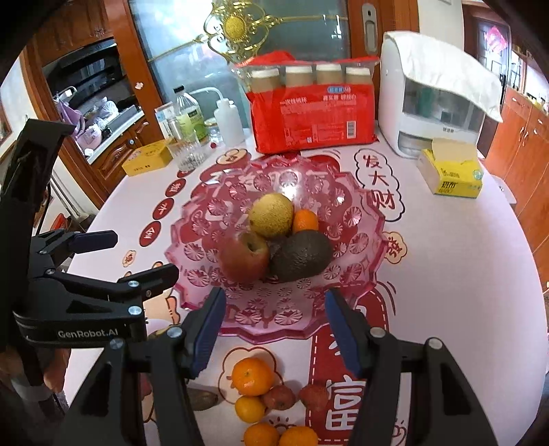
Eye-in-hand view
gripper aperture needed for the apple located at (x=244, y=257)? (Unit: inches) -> about 2.4in
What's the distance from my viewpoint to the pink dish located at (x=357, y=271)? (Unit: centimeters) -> about 21.3cm
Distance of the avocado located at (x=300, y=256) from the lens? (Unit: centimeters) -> about 23.4cm
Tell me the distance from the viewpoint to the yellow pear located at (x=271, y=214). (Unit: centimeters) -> about 26.0cm
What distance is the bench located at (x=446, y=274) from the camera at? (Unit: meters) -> about 0.233m
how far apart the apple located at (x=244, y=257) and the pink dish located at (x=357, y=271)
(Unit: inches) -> about 5.0in
